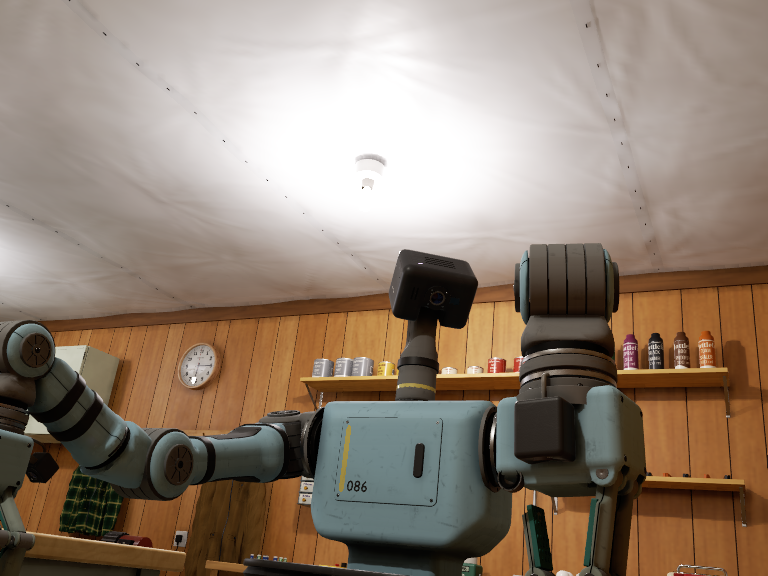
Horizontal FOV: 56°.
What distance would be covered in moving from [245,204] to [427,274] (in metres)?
2.35

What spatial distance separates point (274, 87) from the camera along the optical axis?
248.2 cm

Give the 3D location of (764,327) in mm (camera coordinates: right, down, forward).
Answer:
(1690, 175, 3217)

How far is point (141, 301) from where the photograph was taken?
15.462 ft

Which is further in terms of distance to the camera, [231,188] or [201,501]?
[201,501]

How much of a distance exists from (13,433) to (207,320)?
4051 mm

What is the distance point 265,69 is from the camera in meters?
2.40

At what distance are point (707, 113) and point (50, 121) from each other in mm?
2410

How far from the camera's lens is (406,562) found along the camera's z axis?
0.99m

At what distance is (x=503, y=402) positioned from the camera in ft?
1.57

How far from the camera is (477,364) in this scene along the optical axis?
3748 millimetres

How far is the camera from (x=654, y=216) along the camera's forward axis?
9.943ft

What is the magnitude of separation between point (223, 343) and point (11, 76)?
2.28m

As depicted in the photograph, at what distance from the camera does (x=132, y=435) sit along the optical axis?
842 mm

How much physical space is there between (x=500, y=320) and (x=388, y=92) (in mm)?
1687

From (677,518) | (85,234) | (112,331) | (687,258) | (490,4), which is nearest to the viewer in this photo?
(490,4)

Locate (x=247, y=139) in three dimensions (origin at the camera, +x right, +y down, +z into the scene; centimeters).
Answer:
(-52.8, -57.5, 280.4)

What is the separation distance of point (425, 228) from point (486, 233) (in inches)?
11.09

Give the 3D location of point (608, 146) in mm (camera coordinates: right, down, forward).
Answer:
(808, -509, 2607)

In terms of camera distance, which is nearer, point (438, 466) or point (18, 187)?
point (438, 466)

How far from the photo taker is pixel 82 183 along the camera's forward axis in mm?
3286

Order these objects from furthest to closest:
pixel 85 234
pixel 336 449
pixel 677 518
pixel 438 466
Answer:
pixel 85 234
pixel 677 518
pixel 336 449
pixel 438 466
